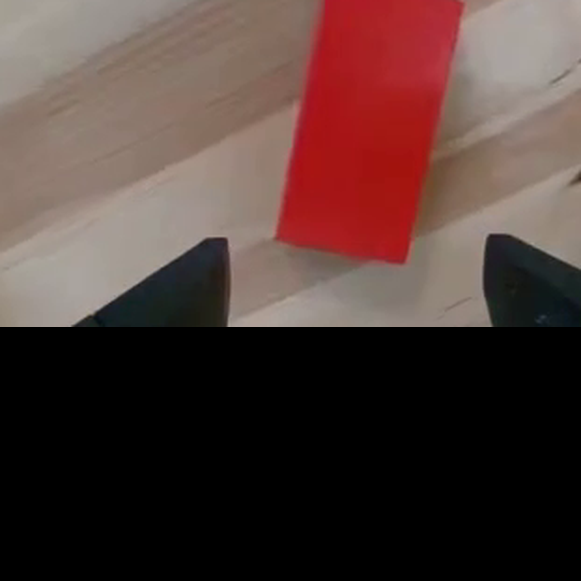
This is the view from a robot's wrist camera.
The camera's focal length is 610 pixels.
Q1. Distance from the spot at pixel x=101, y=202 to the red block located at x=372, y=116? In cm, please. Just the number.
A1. 7.7

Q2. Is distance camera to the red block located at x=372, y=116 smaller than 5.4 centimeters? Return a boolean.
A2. false

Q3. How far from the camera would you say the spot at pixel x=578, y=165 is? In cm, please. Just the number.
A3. 15.3

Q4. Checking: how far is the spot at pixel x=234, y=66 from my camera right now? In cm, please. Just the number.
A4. 15.5

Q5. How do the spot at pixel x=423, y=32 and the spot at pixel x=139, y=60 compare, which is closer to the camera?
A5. spot at pixel x=423, y=32

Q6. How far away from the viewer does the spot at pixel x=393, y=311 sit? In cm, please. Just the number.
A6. 16.2

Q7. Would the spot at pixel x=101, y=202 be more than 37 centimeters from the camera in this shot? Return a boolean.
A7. false

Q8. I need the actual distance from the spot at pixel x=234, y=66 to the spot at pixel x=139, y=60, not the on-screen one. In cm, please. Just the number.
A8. 2.5

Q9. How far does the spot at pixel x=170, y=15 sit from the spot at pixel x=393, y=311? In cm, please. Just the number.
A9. 9.6

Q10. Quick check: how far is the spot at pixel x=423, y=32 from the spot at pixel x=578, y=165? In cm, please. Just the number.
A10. 5.8

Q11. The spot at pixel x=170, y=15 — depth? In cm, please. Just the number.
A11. 15.3

